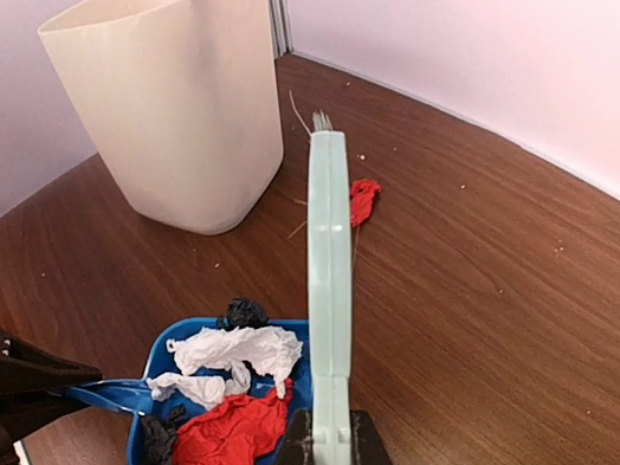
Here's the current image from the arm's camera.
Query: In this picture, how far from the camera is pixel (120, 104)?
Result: 32.8cm.
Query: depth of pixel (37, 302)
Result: 41.4cm.
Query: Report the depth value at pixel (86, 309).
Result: 40.3cm.
